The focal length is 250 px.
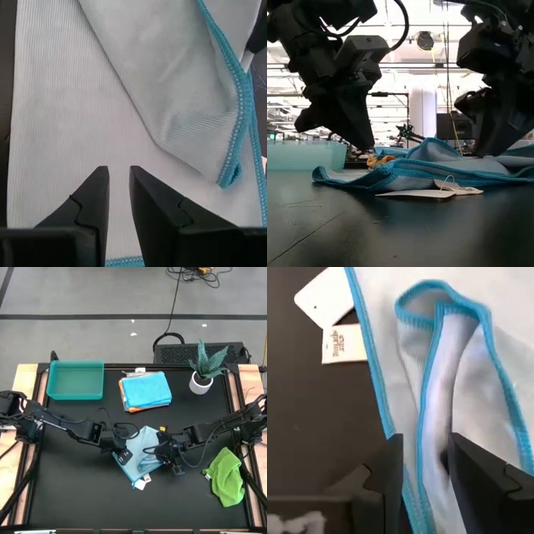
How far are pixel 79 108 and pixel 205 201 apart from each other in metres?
0.112

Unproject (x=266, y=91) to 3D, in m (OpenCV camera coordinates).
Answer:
(0.116, -0.036, 0.236)

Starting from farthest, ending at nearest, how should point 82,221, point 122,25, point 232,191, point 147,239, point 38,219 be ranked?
point 232,191, point 122,25, point 38,219, point 147,239, point 82,221

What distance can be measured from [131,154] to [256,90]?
0.447 feet

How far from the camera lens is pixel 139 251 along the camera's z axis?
0.515 feet

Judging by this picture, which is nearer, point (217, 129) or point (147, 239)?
point (147, 239)

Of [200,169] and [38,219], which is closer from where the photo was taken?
[38,219]

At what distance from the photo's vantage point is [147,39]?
173mm

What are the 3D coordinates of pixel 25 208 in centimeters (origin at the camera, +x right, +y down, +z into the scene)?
(-5.8, 4.1, 12.6)

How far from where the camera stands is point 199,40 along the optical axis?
0.188m

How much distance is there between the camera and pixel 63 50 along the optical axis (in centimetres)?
14.5

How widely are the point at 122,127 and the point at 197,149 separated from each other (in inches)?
2.08

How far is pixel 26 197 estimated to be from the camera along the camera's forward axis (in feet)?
0.417

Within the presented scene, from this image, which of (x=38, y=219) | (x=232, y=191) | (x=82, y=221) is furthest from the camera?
(x=232, y=191)

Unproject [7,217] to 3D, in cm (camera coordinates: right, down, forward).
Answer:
(-6.6, 4.5, 12.2)

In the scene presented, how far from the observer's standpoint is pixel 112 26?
160 millimetres

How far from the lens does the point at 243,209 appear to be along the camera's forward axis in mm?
198

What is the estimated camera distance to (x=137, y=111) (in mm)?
165

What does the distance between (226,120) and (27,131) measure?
0.413 ft

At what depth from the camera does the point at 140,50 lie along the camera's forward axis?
16.8cm

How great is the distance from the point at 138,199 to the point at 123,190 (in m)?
0.067

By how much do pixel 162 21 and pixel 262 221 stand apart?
0.541 feet
